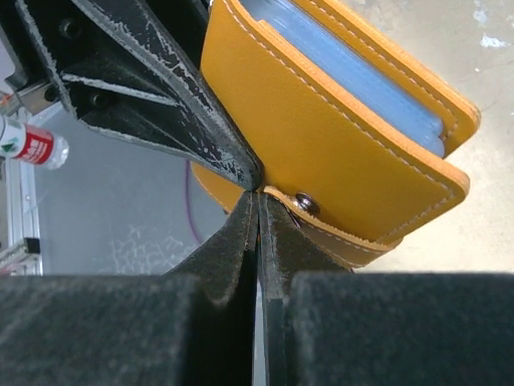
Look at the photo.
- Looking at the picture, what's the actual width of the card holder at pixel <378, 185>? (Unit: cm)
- 7.2 centimetres.
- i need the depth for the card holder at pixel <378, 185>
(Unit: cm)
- 10.3 centimetres.
